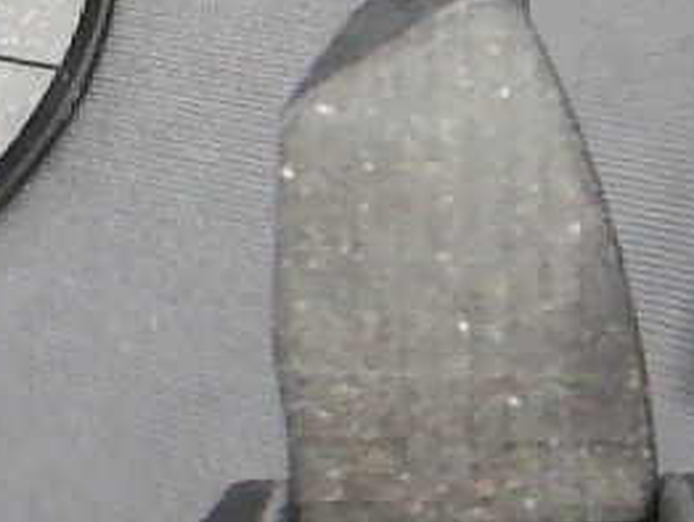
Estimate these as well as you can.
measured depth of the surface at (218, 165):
36.7 centimetres.
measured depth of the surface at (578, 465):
11.3 centimetres.
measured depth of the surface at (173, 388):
34.3 centimetres.
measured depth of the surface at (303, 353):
11.6 centimetres.
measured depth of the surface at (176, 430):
33.8 centimetres.
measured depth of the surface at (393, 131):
11.4 centimetres.
